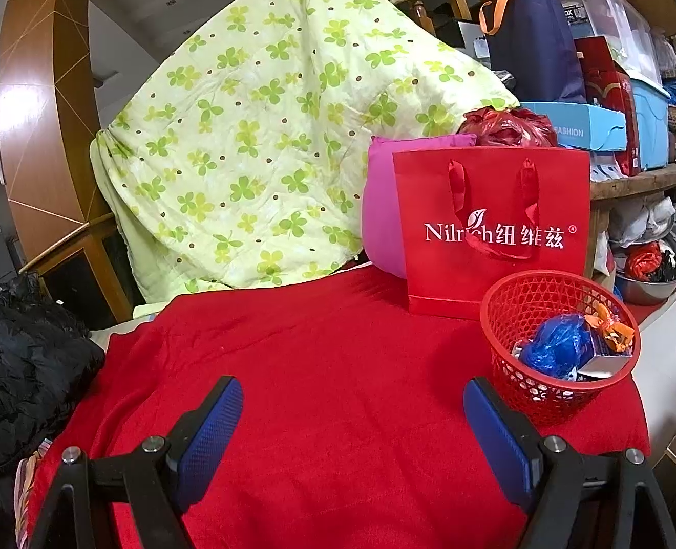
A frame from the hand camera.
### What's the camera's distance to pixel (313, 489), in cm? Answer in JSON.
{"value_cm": 34.9}

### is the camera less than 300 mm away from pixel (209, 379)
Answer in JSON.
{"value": false}

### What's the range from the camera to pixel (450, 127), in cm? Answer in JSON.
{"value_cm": 68.6}

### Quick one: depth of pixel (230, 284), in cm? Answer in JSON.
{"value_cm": 103.4}

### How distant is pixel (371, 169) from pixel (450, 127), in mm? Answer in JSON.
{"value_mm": 251}

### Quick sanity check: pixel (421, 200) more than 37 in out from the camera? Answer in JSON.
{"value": false}

